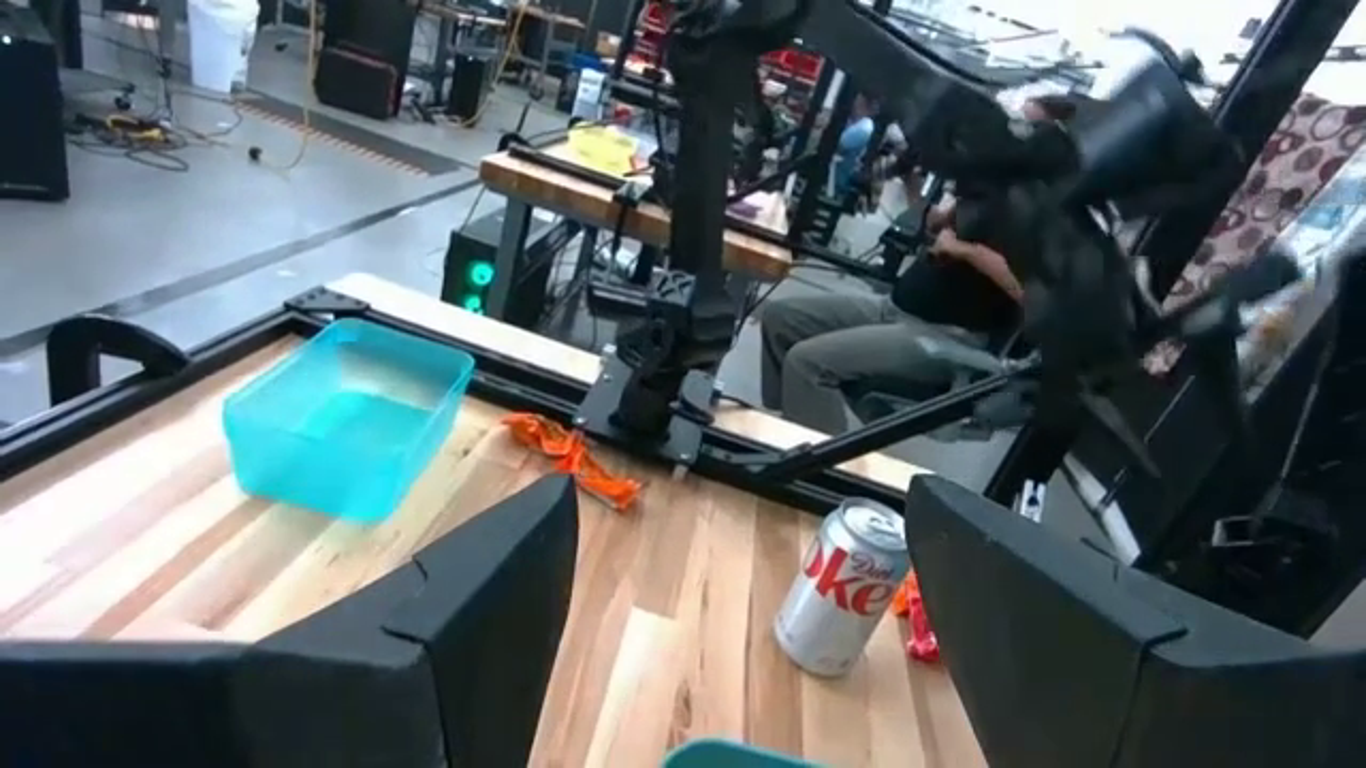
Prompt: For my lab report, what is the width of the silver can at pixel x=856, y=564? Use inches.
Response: 2.5 in, roughly.

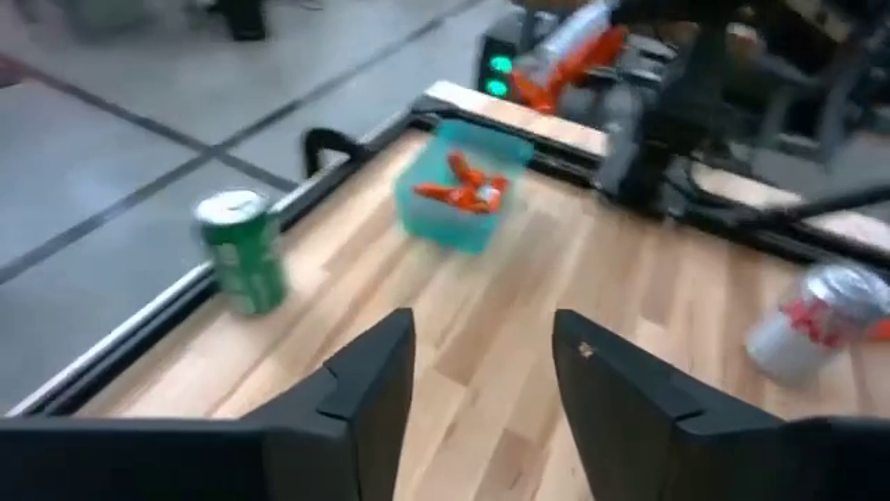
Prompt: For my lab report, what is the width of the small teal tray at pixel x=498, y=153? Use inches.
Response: 5.7 in, roughly.

